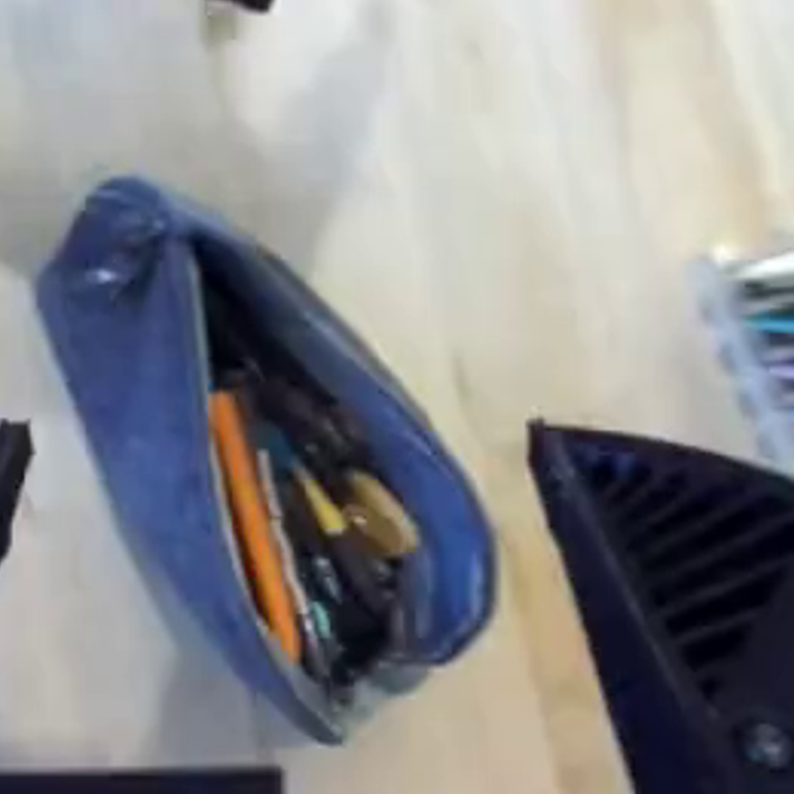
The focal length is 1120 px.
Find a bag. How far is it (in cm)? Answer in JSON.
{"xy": [169, 401], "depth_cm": 41.3}
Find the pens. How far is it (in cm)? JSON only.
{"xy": [303, 539], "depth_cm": 45.7}
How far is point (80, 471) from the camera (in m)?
0.463
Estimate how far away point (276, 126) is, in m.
0.529
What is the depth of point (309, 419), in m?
0.456
